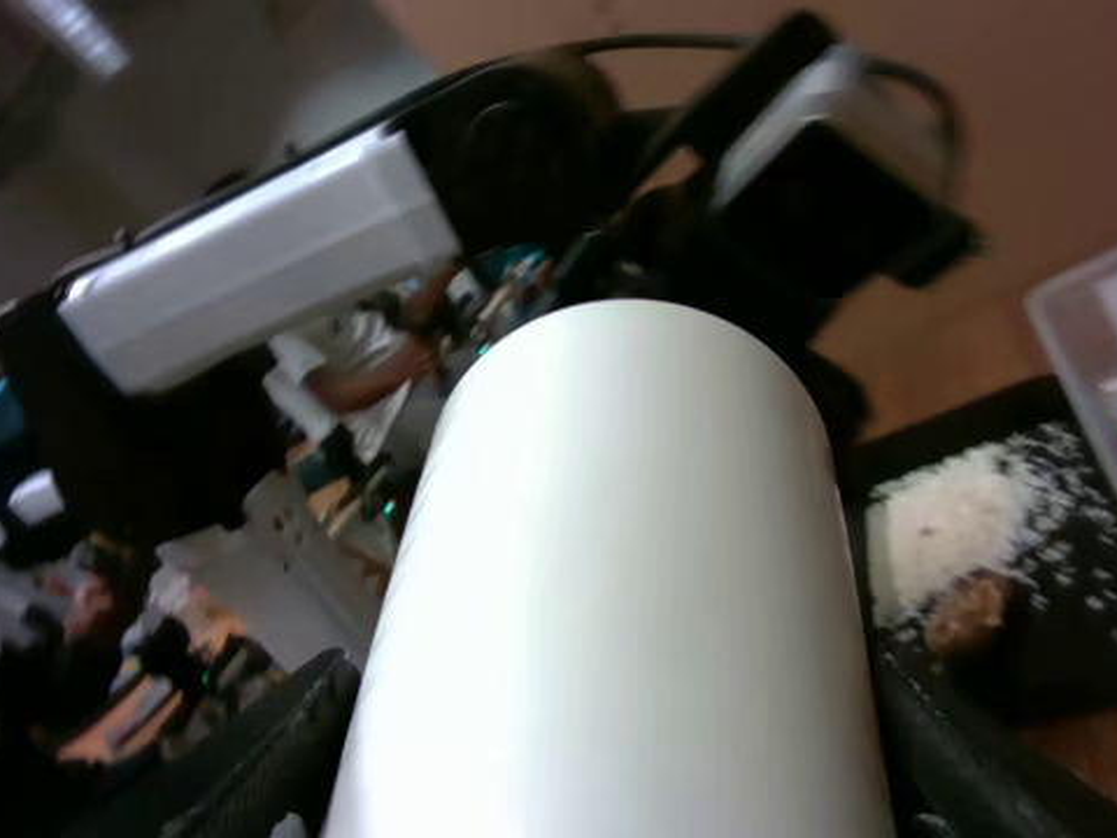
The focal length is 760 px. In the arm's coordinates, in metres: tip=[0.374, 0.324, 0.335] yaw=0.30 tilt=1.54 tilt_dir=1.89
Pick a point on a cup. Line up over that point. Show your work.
Cup: at (631, 536)
Where the gripper would land: (610, 692)
Gap right in the image ≈ 0.015 m
Gap up in the image ≈ -0.002 m
Image right, in the arm's axes = (cos(yaw), sin(yaw)) = (cos(0.30), sin(0.30)) = (0.955, 0.296)
Image up, in the arm's axes = (-sin(yaw), cos(yaw)) = (-0.296, 0.955)
Move = gap right · image right + gap up · image up = 0.015 · (0.955, 0.296) + (-0.002) · (-0.296, 0.955) = (0.015, 0.003) m
New position = tip + move = (0.374, 0.324) + (0.015, 0.003) = (0.389, 0.327) m
Length of the move = √(0.015² + 0.003²) = 0.015 m
Lined up before the move (within 0.02 m)? 0.015 < 0.02, so yes
